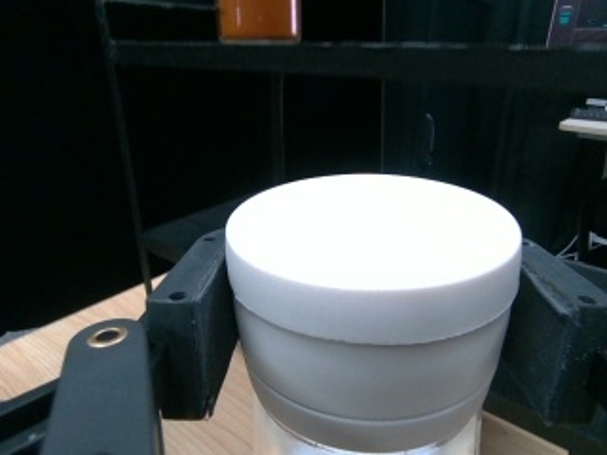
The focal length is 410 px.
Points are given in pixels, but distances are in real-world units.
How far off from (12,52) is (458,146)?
1.878m

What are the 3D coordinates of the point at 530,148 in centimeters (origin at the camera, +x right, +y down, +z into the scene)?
(114.0, -39.6, 200.3)

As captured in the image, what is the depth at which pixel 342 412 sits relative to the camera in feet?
0.223

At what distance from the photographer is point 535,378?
7.4cm

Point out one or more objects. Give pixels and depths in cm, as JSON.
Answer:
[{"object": "white lid", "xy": [370, 292], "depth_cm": 5.9}]

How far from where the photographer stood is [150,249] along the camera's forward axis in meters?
0.354

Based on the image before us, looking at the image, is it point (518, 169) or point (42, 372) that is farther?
point (518, 169)

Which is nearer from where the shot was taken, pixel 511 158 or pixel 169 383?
pixel 169 383

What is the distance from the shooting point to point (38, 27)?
764mm

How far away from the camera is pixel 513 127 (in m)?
2.034

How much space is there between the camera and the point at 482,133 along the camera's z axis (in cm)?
214.4

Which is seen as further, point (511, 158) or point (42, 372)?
point (511, 158)

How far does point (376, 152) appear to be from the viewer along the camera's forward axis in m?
1.664

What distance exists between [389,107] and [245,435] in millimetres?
1597

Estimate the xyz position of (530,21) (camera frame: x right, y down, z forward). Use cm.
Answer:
(106.3, -96.5, 186.1)

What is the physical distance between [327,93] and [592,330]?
1367 millimetres

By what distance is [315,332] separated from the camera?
0.062 meters

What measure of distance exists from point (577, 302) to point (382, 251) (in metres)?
0.033
